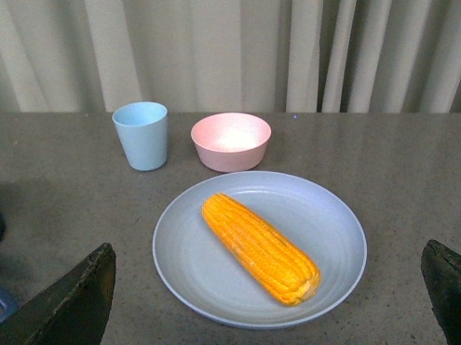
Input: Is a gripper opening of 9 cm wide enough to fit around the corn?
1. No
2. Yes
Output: 2
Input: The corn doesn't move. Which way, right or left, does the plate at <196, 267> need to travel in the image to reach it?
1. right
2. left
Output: 1
